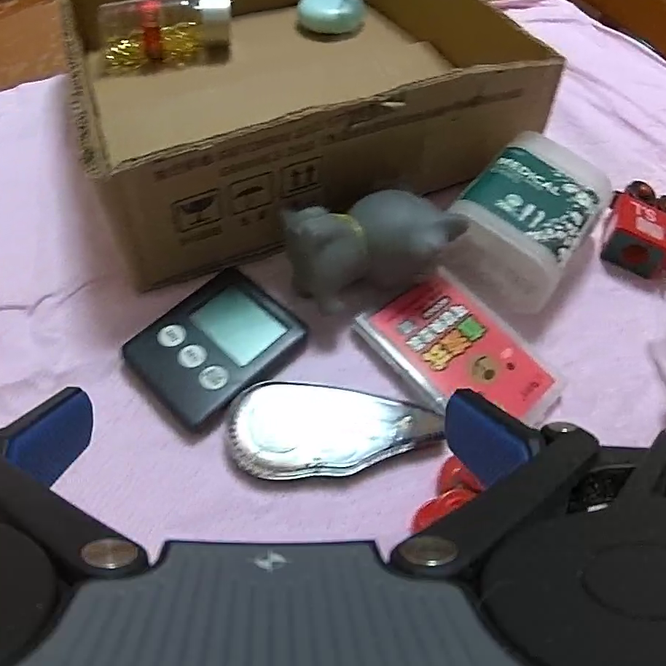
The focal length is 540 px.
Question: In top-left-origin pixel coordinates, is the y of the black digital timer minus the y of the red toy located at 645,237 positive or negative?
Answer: Positive.

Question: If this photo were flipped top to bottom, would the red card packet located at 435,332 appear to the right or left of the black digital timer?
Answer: Right.

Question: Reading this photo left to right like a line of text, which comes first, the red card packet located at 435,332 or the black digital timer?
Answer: The black digital timer.

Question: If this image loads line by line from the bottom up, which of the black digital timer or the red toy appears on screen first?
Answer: The black digital timer.

